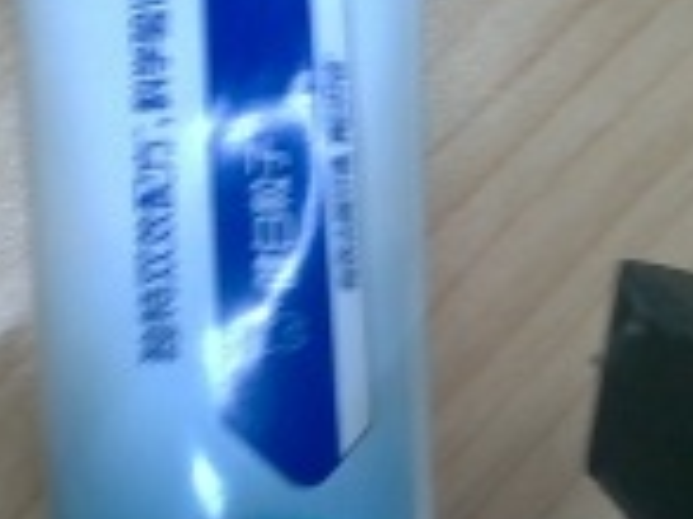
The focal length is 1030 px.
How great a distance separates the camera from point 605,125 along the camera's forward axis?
0.14 meters

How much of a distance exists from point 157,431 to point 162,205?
2.1cm

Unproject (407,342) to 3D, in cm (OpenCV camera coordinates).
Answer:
(0.6, 0.8, 10.1)

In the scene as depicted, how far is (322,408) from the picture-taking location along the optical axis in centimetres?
9.3

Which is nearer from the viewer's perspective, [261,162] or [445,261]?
[261,162]

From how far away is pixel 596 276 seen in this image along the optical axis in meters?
0.13

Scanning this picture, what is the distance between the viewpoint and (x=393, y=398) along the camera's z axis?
0.10 m

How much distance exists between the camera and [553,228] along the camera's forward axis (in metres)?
0.13

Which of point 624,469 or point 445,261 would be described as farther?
point 445,261

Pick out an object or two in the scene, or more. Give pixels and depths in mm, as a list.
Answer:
- tube (242, 346): 93 mm

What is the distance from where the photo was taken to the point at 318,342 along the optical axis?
0.10 metres

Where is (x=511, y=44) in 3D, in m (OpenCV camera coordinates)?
(0.020, -0.027, 0.136)

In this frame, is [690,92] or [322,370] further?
[690,92]

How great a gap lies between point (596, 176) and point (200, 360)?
64 mm

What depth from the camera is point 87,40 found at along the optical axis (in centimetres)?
10.0

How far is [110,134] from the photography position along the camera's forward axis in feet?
0.32

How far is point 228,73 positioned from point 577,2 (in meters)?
0.06

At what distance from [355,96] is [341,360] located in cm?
2.6
